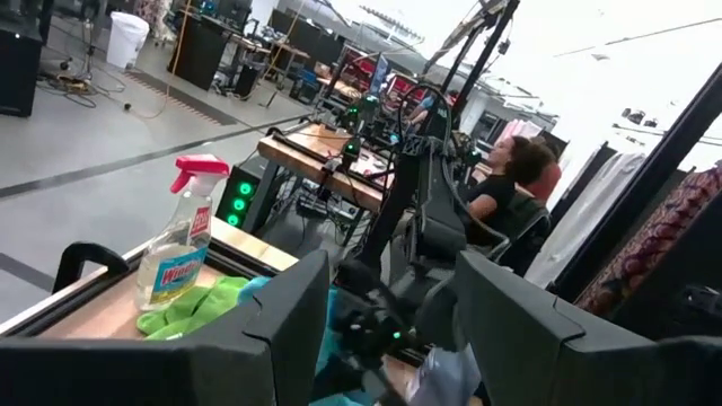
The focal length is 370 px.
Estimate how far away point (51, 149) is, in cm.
241.4
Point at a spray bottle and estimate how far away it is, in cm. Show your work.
Location: (174, 255)
Edge pixels: (163, 228), (208, 243)
Apparent span = √((208 − 163)² + (243 − 228)²) = 47 px
Actual span ≈ 7.1 cm
Depth = focal length × actual span / apparent span = 370 × 7.1 / 47 = 55.9 cm
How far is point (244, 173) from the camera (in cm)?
228.2
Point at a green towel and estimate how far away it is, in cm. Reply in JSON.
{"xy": [201, 303], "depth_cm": 58.8}
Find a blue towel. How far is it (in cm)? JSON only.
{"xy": [332, 347], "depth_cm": 42.0}
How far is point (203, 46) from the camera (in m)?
5.058
